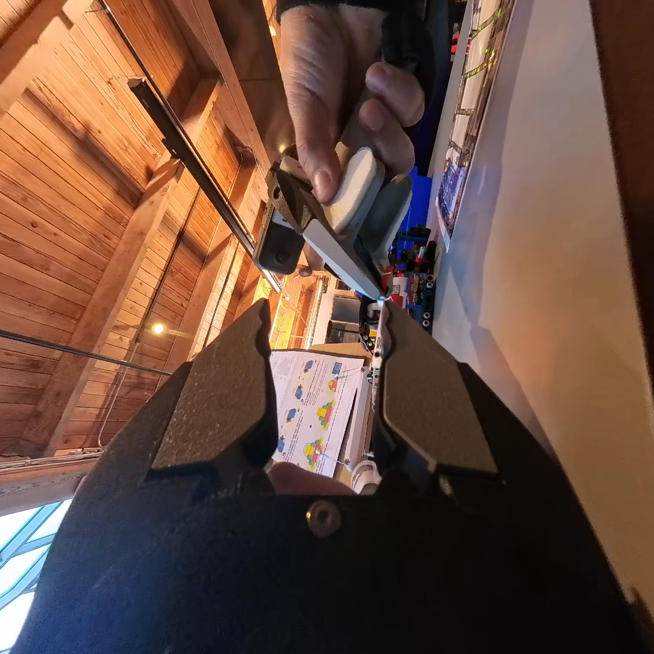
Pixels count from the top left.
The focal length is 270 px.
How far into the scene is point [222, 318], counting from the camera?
That's 4.802 m.

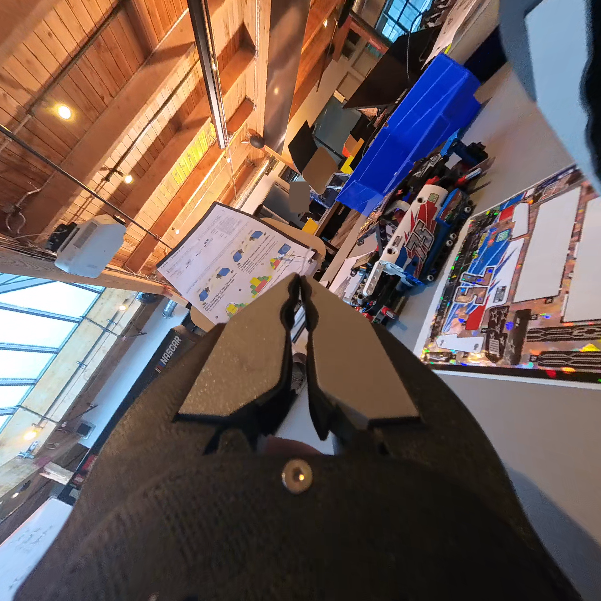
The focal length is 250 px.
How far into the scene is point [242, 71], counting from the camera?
That's 4.526 m.

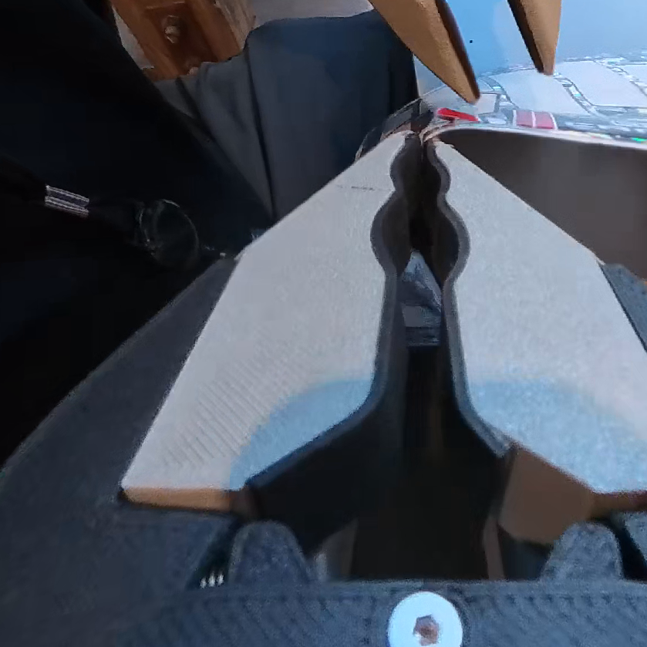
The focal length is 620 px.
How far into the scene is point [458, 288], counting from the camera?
That's 0.091 m.

